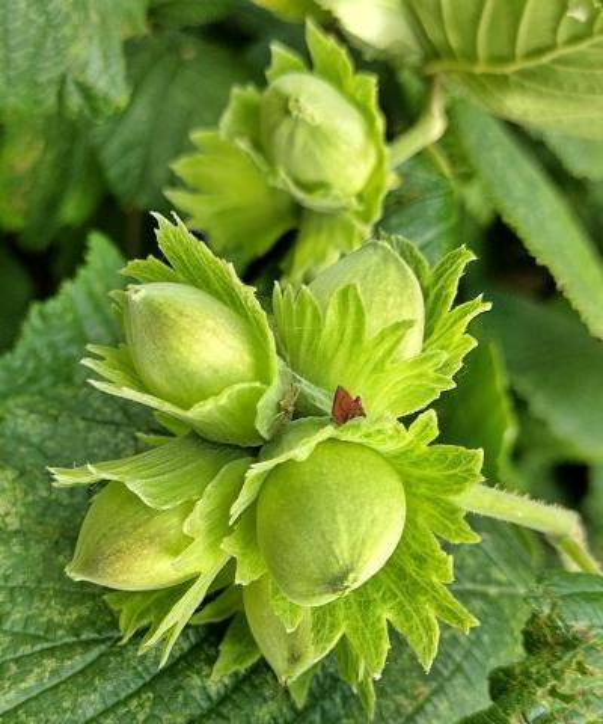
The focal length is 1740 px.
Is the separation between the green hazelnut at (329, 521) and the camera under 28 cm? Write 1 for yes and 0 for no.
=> 1
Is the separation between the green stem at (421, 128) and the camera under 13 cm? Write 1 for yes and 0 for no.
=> 0
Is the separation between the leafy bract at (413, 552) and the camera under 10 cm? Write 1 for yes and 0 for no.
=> 0
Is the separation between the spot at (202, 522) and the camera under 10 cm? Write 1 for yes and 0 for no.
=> 0
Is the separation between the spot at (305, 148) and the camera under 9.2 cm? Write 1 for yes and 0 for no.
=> 0
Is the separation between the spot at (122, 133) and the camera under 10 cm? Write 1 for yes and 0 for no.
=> 0
